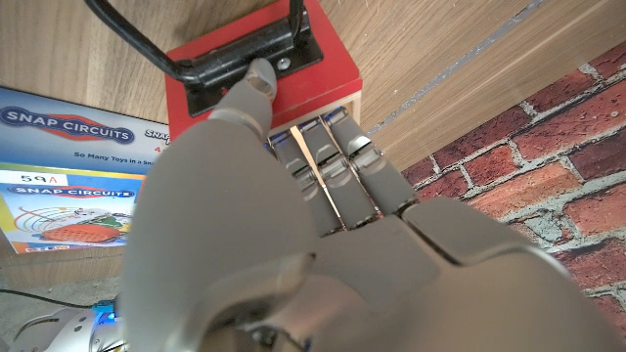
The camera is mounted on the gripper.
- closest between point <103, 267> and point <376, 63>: Point <376, 63>
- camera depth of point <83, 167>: 19.8 cm
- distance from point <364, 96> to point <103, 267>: 74.7 cm
